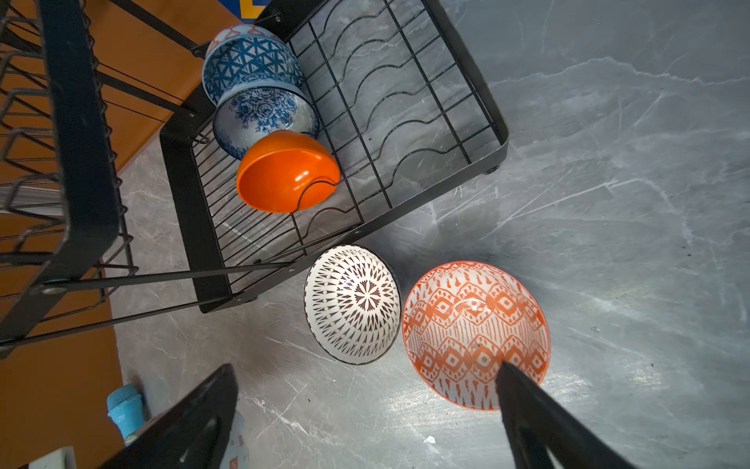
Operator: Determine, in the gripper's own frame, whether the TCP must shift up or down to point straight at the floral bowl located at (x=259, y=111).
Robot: Up.
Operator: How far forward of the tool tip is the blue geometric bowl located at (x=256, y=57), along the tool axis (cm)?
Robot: 27.0 cm.
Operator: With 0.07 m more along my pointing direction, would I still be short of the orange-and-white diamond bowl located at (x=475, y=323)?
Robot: Yes.
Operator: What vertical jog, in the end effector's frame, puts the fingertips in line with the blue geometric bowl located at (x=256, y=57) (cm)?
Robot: 11.3 cm up.
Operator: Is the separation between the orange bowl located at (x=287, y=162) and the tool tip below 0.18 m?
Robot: No.
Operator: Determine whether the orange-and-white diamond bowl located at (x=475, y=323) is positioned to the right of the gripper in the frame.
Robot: Yes.
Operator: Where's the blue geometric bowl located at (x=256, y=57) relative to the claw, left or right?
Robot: Left.
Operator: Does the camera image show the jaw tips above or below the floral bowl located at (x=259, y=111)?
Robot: Below.
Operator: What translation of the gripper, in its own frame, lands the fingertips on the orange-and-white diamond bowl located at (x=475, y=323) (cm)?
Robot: 11.3 cm right, 11.3 cm down, 13.4 cm forward.
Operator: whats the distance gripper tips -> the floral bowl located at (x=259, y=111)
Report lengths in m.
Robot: 0.337 m.
